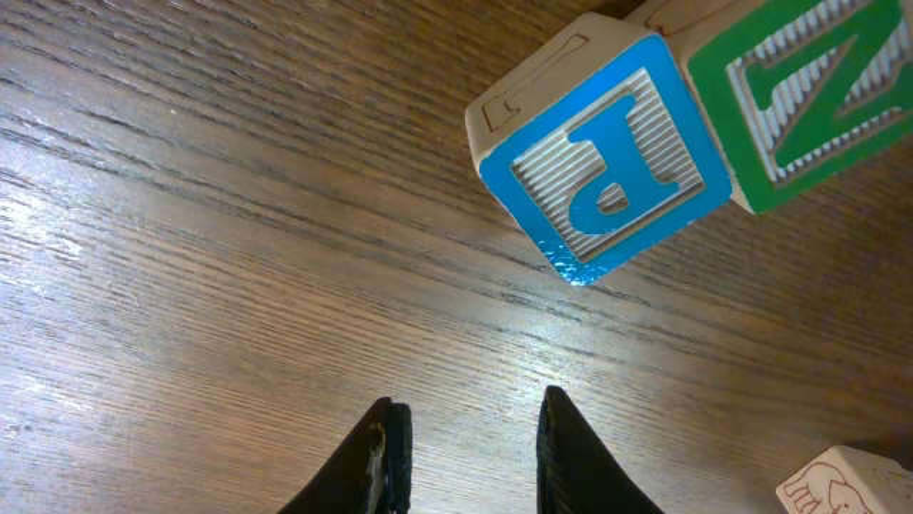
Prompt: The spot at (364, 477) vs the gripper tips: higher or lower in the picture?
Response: lower

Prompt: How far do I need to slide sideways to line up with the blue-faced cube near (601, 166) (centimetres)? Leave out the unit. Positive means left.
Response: -2.2

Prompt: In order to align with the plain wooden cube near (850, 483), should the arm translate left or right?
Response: right

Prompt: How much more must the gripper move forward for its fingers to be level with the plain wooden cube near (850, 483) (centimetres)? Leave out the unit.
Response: 2.9

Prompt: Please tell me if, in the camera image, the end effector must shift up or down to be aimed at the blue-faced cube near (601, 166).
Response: up

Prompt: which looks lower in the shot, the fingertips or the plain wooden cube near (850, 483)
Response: the plain wooden cube near (850, 483)

